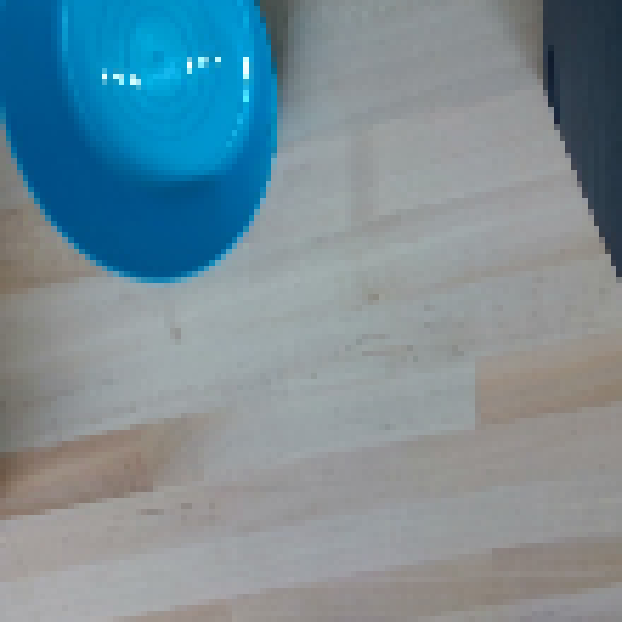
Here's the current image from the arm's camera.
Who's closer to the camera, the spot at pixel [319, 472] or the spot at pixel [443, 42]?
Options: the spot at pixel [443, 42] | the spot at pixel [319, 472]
the spot at pixel [443, 42]
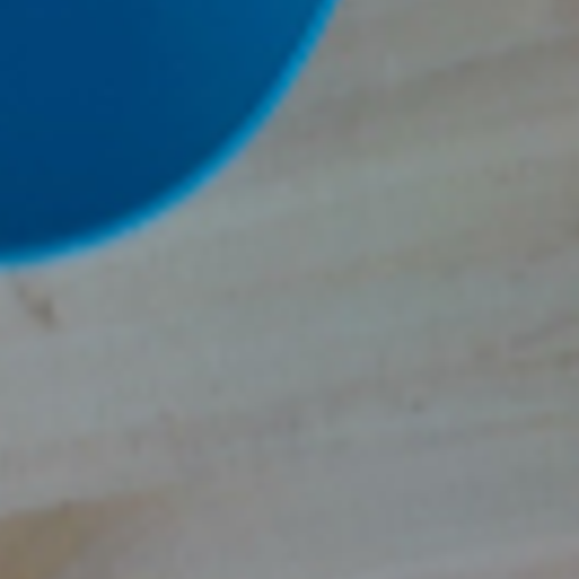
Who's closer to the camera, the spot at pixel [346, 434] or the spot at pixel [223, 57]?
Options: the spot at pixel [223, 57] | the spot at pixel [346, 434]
the spot at pixel [223, 57]
